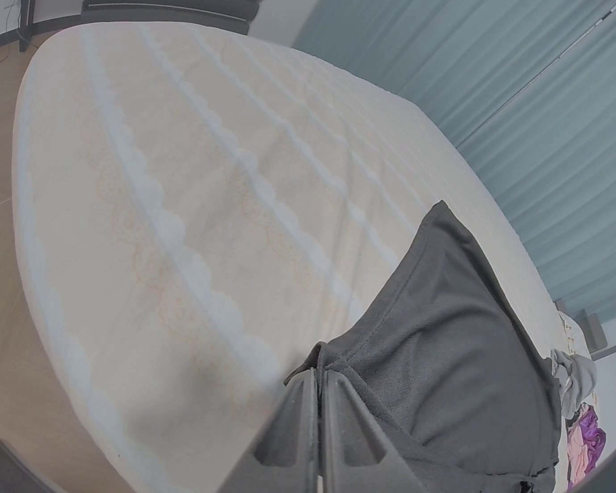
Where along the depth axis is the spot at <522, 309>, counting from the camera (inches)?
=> about 15.2 inches
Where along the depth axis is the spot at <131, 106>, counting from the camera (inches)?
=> about 5.6 inches
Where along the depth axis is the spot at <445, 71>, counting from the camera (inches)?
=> about 43.9 inches
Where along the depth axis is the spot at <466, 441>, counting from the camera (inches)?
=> about 5.0 inches
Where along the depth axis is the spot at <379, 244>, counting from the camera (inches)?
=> about 8.2 inches
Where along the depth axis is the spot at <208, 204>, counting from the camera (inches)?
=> about 5.5 inches
